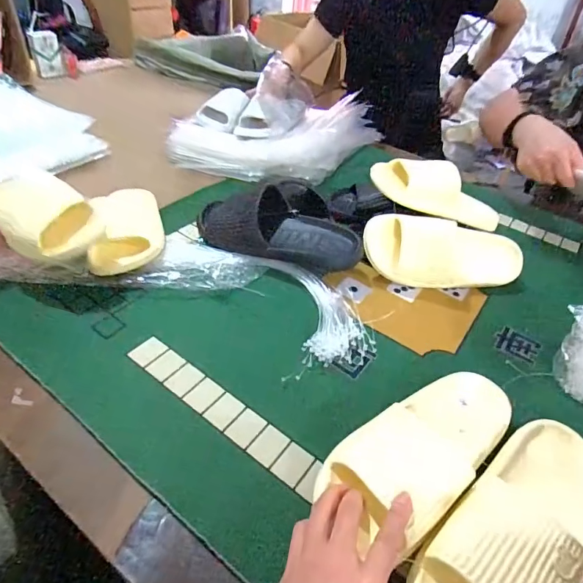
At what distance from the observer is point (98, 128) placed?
1056mm

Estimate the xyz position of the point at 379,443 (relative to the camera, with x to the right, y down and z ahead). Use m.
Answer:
(0.083, 0.143, 0.397)

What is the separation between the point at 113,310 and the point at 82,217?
12.8 centimetres

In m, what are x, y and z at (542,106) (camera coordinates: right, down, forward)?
(0.502, -0.370, 0.840)

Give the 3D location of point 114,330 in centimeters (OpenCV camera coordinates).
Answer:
(-21.6, 4.8, 51.2)

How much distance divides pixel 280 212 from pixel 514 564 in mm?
510

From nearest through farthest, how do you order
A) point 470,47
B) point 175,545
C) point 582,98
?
point 175,545
point 582,98
point 470,47

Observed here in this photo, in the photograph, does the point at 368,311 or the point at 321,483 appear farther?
the point at 368,311

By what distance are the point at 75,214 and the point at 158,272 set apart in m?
0.125

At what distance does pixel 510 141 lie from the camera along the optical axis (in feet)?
2.514

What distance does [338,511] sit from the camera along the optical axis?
13.38 inches

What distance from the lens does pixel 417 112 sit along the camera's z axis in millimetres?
1287

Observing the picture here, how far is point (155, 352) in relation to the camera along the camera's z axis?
500 millimetres

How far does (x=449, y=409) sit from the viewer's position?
1.529 feet

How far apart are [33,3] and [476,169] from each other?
8.035ft

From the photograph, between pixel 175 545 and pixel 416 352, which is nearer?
pixel 175 545

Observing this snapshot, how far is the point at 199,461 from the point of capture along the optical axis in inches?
16.18

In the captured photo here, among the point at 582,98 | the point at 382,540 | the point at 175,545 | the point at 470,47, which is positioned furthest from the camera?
the point at 470,47

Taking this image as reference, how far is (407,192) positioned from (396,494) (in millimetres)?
442

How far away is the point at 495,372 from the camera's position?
1.724 feet

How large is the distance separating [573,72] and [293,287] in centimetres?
71.9

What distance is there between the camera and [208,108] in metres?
0.962

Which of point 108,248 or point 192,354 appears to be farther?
point 108,248
